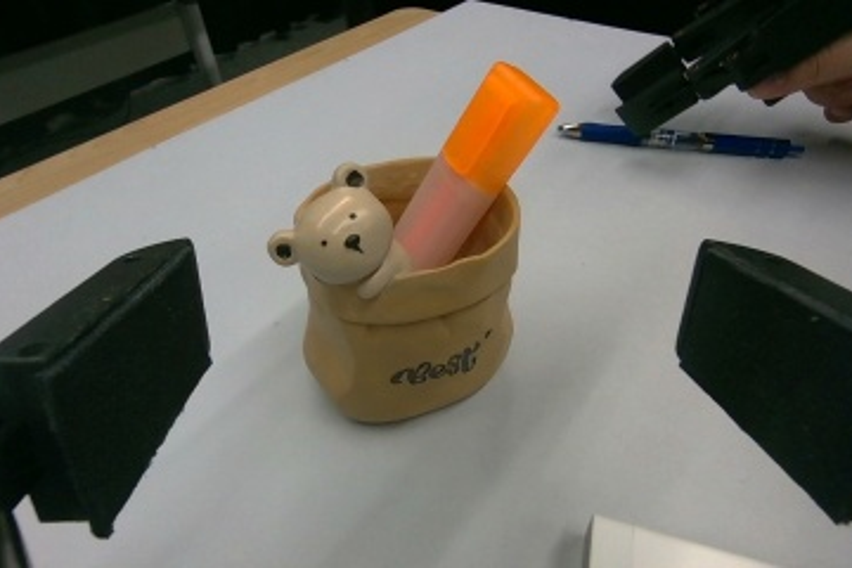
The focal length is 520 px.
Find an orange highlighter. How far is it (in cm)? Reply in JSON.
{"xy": [510, 112], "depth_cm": 16.0}
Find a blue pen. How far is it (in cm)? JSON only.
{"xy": [708, 143], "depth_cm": 32.5}
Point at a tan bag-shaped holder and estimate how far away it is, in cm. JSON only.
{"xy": [405, 349], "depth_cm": 17.3}
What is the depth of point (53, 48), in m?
1.46
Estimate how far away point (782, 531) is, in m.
0.17
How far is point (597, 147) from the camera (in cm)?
34.5
